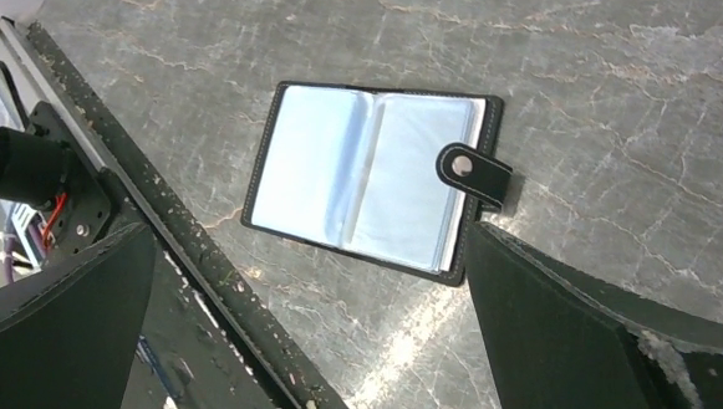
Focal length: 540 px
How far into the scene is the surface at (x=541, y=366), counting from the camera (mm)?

106 mm or so.

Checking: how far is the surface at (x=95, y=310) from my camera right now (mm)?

Depth: 105 mm.

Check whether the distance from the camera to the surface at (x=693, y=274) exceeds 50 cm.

No

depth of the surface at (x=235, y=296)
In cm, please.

36.3 cm, roughly.

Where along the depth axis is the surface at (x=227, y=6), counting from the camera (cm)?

Roughly 42.1 cm from the viewpoint.

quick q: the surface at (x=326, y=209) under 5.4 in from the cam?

No

